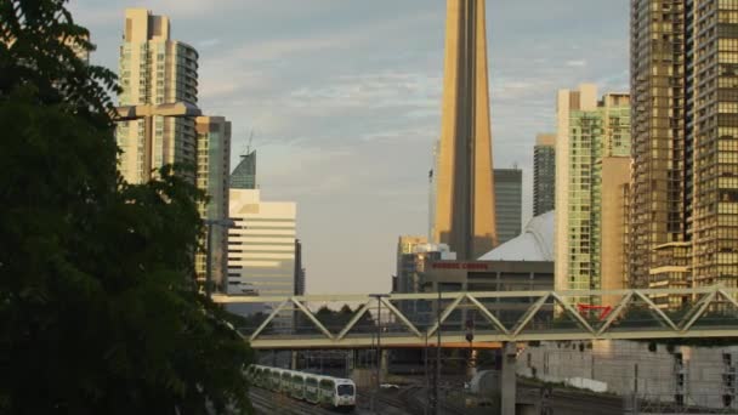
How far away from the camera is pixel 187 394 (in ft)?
65.2

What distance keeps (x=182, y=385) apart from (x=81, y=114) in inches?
191

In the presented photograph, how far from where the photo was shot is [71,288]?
16719 millimetres

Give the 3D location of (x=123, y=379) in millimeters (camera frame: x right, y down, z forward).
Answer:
(-3319, 2319, 18422)

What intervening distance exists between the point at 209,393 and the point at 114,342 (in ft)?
10.2

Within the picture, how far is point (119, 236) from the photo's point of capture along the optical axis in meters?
18.4

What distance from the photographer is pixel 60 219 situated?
55.2 ft

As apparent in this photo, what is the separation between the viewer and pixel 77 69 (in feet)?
64.9

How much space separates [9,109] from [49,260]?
1980 millimetres

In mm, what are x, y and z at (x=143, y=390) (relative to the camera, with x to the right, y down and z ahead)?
(-3136, 2544, 19000)

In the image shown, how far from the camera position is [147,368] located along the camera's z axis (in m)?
17.6

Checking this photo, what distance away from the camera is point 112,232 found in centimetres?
1833

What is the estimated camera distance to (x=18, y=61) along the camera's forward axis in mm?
19422

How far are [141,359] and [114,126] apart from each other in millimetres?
4775

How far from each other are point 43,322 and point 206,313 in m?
5.80

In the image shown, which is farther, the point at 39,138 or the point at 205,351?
the point at 205,351

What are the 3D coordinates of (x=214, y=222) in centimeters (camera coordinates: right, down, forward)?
(-704, 69, 6203)

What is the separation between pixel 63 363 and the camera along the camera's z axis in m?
17.8

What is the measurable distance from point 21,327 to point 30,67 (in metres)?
4.14
